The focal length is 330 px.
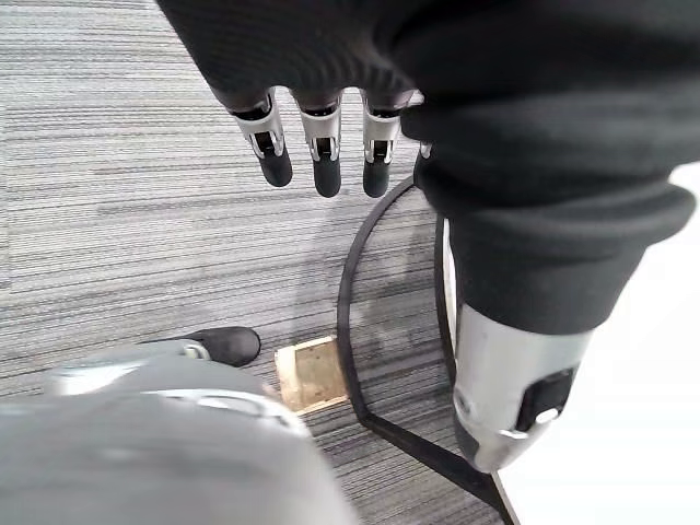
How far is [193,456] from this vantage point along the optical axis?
0.117 m

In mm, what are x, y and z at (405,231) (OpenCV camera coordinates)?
(91, -80, 655)

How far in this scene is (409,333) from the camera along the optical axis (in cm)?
60.0

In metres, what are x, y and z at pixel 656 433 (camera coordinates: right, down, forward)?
(0.205, 0.111, 0.226)

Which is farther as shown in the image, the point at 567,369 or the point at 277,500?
the point at 277,500

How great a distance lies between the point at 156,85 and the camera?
0.608 m

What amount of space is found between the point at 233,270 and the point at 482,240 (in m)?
0.558

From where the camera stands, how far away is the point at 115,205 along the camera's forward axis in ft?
1.789

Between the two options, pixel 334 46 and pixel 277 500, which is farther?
pixel 277 500

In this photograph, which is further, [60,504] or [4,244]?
[4,244]

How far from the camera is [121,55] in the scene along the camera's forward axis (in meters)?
0.605

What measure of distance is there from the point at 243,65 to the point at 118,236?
1.888ft

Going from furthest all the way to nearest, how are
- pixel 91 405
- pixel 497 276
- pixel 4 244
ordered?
pixel 4 244 > pixel 91 405 > pixel 497 276

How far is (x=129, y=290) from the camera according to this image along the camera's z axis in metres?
0.523

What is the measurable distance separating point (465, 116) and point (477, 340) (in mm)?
47

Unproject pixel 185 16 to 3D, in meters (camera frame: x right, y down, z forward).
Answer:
(-0.038, -0.055, 0.072)

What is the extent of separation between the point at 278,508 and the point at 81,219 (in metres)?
0.613

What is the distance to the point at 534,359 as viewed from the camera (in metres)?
0.070

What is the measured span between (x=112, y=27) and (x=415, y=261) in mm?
717

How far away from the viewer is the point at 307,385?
0.541 meters

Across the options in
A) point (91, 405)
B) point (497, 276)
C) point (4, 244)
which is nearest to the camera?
point (497, 276)

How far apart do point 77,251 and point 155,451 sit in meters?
0.553

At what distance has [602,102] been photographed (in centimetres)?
4.5
